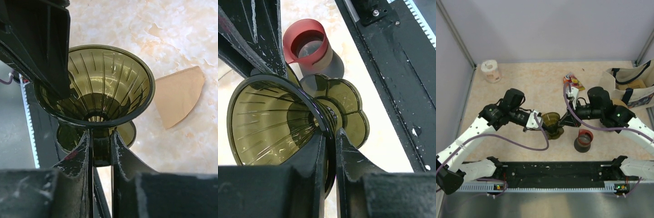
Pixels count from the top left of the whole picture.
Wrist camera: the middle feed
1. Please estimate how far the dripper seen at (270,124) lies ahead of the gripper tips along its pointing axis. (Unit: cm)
2.4
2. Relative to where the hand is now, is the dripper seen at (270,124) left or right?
left
